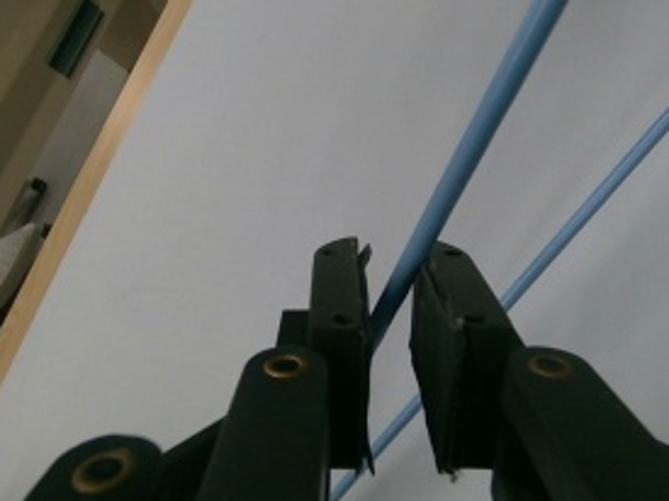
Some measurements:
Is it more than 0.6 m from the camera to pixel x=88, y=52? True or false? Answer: True
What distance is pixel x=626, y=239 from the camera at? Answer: Roughly 0.170 m from the viewpoint.
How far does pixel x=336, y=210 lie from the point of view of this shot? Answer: Approximately 0.249 m.
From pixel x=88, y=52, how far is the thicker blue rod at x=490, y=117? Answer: My estimate is 1.567 m.
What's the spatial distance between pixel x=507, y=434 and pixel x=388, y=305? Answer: Looks like 0.037 m.
